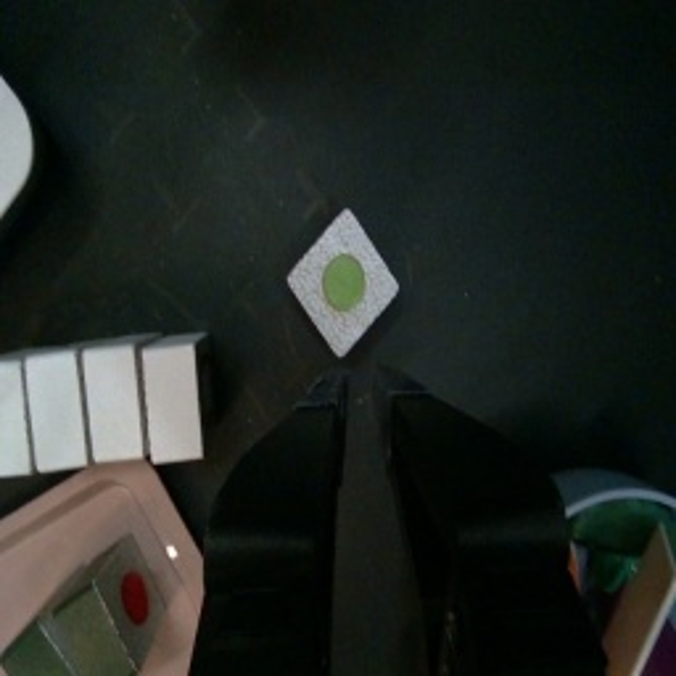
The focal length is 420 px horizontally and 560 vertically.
Can you see whether the tabletop located at (503, 159) or the spot at pixel (35, 635) is farther from the camera?
(A) the tabletop located at (503, 159)
(B) the spot at pixel (35, 635)
A
Judging from the image, how far is the spot at pixel (550, 381) from the tabletop located at (503, 159)?
(A) 15.6 in
(B) 1.6 in
(C) 3.5 in
(D) 7.4 in
C
Quick one: depth of the spot at pixel (637, 59)?
(A) 32.8 in
(B) 16.4 in
(C) 8.2 in
(D) 65.9 in
C
